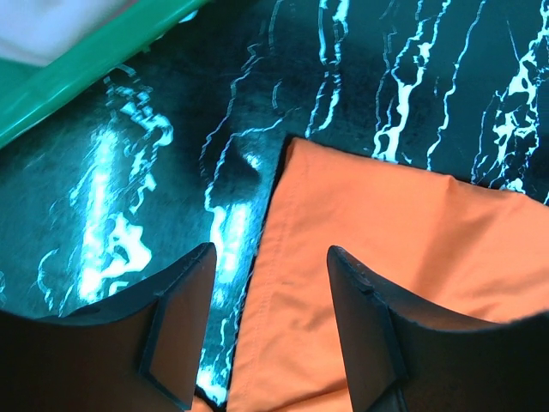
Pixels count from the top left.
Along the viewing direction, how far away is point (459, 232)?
271 millimeters
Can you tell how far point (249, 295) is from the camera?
240 millimeters
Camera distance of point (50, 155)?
183 millimeters
